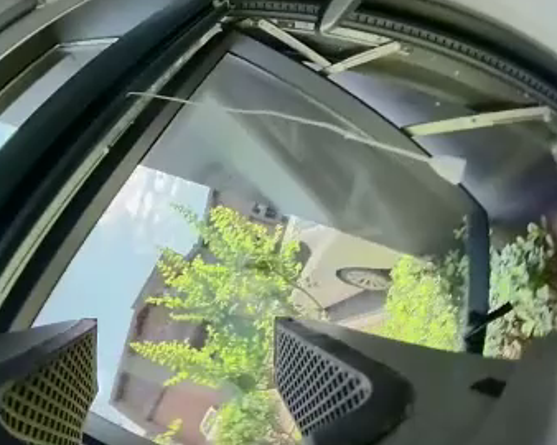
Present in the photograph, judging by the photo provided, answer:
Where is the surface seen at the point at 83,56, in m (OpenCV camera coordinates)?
(-0.584, -0.541, 0.524)

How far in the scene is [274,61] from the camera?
45.1 centimetres

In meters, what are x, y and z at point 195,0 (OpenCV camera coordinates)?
(-0.117, -0.393, 0.328)

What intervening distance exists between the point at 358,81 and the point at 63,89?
51.4 cm

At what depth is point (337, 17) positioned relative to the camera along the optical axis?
192mm

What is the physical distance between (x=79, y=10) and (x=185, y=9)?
17.76 inches

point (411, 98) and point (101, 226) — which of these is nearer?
point (101, 226)

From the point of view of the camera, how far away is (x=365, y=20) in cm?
35.6

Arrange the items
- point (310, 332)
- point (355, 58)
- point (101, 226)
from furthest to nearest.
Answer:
1. point (355, 58)
2. point (101, 226)
3. point (310, 332)

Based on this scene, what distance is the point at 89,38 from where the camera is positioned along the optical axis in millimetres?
484

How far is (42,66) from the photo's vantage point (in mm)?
491

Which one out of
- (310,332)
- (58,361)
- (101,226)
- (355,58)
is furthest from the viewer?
(355,58)

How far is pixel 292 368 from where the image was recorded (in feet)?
0.338

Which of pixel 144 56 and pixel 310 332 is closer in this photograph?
pixel 310 332

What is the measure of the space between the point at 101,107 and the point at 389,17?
18.67 inches

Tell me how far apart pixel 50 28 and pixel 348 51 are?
2.984 feet

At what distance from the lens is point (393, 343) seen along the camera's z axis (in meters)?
0.087

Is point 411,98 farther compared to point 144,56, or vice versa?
point 411,98

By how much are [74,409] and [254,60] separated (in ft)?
1.853

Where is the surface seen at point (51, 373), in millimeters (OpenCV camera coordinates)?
(-68, 53, 53)

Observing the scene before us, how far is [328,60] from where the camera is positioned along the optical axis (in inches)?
17.80

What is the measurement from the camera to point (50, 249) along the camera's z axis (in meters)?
0.197

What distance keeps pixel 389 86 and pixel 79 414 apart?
61.0 centimetres
